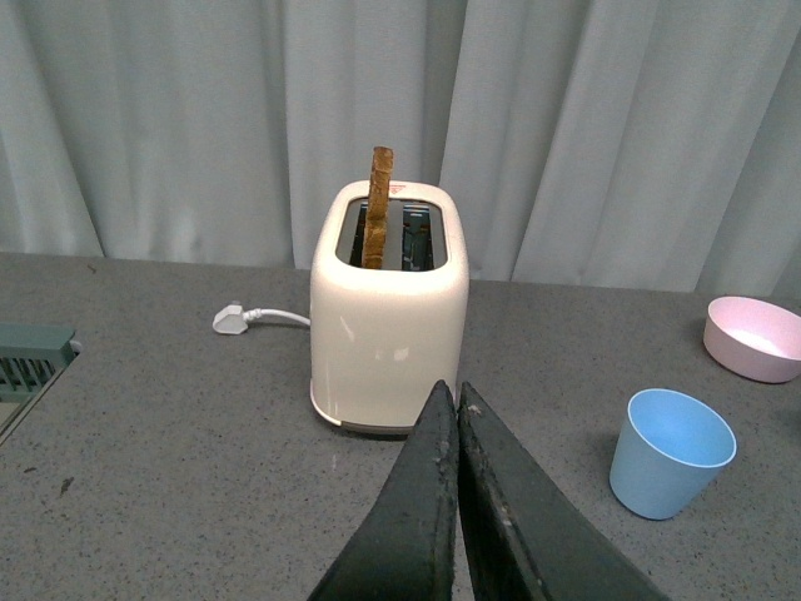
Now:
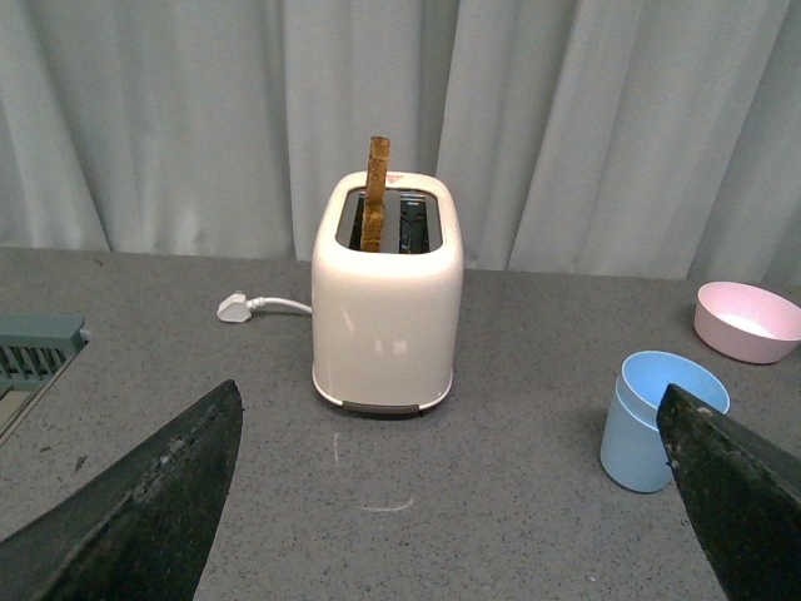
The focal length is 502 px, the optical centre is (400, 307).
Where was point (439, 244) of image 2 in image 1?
[444, 260]
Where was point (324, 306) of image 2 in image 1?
[323, 322]
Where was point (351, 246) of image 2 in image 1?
[351, 260]
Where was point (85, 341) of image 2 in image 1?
[76, 352]
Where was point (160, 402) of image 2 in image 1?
[152, 419]
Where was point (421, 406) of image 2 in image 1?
hidden
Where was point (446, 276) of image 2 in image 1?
[450, 294]
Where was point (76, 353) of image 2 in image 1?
[66, 366]
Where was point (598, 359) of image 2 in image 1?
[606, 377]
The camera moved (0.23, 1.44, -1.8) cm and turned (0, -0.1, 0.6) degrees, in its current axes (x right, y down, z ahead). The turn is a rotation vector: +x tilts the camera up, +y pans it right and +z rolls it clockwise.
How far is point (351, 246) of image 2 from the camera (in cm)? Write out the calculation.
In image 1: (351, 260)
Lens distortion: small
With the camera's turn undone = (351, 260) rotated by (0, 0.1, -0.6) degrees = (351, 261)
Parallax in y = 261 - 246 = 15 px
Pixels from centre = 261 - 307 = -46 px
Depth = (focal length * move down - pixels from centre * move ahead) / parallax = (502 * 1.44 - (-46) * (-1.8)) / 15 = (722.88 - 82.8) / 15 = 640.08 / 15 = 42.7 cm
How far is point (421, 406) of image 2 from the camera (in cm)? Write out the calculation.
In image 1: hidden, so can't triangulate
Estimated depth: about 45.9 cm
